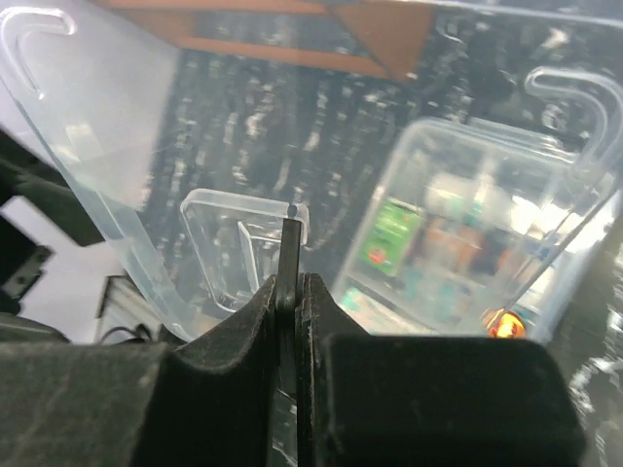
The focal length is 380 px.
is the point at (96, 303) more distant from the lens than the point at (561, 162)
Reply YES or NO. YES
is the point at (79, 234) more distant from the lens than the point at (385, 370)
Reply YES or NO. YES
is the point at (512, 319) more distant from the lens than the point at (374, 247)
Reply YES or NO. NO
